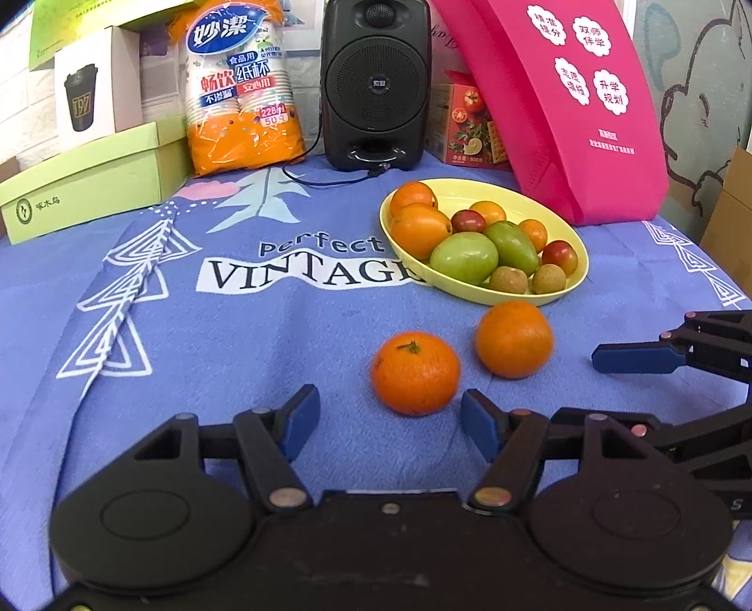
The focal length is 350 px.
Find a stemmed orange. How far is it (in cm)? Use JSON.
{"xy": [415, 372], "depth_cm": 14.9}
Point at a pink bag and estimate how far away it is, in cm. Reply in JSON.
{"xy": [564, 94], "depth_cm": 31.6}
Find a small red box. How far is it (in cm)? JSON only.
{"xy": [463, 124], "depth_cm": 39.4}
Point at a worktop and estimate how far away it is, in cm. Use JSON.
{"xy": [188, 357], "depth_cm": 16.9}
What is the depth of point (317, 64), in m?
0.402
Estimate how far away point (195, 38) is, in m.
0.271
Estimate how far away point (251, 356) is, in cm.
17.4
